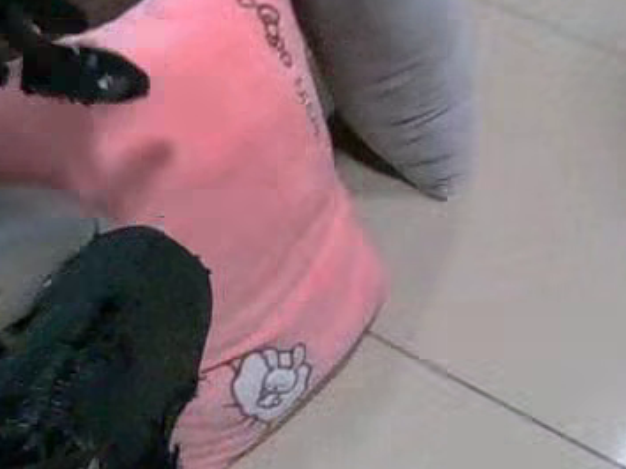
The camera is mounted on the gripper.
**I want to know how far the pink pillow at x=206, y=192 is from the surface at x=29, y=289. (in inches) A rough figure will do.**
5 in

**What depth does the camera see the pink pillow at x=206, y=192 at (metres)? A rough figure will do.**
0.51 m

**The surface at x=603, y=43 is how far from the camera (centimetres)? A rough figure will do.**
99 cm

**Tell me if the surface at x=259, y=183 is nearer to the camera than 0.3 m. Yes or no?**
No

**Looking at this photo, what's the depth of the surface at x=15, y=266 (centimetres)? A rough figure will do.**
40 cm

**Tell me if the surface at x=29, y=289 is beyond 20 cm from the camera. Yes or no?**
Yes

